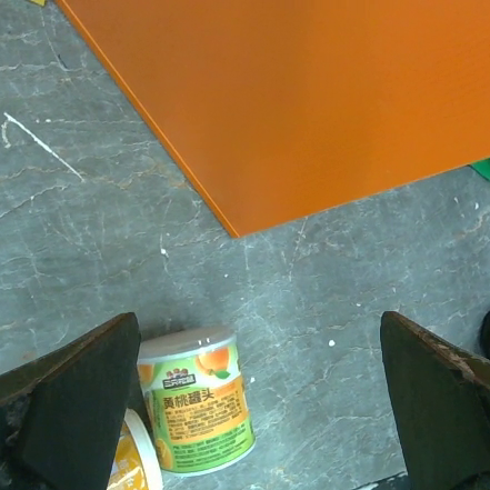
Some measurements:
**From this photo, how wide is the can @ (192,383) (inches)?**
around 2.6 inches

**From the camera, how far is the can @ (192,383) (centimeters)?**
around 28.5 centimeters

